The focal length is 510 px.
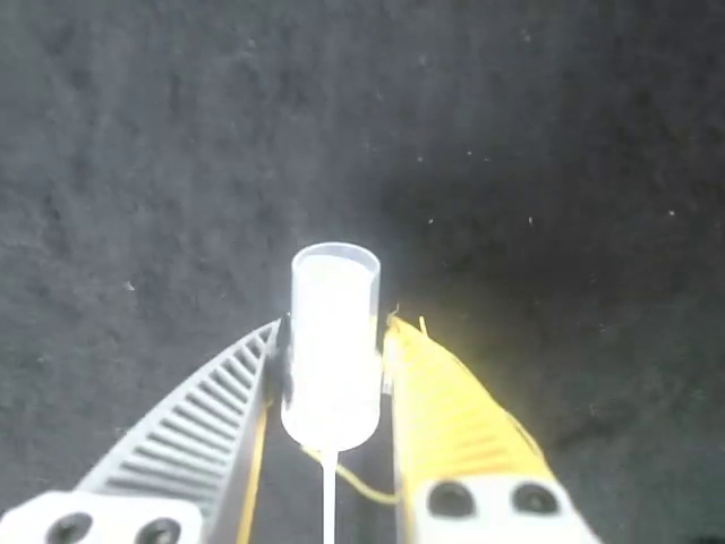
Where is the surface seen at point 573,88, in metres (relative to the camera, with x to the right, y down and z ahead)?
(0.052, -0.040, 0.119)

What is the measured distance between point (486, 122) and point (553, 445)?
0.317 feet

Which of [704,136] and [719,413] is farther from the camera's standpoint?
[719,413]

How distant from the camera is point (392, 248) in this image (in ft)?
0.45

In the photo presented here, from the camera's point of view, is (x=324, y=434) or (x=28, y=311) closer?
(x=324, y=434)

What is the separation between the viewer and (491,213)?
0.13 meters

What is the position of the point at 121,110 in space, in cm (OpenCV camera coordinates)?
(-5.6, -3.8, 12.8)

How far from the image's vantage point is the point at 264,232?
0.448 feet

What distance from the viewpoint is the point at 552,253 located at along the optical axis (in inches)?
5.23

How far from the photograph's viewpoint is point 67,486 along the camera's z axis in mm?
170

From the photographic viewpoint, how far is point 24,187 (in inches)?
5.35

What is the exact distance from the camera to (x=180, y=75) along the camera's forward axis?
124mm

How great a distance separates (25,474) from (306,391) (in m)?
0.12

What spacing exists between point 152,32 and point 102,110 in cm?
2.3

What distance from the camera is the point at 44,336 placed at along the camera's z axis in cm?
15.1

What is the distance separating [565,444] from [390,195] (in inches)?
3.59

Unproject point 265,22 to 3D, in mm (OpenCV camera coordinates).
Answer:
(-19, -56, 119)

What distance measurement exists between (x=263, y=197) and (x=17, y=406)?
105mm

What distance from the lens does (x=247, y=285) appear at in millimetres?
142

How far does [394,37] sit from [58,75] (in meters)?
0.08
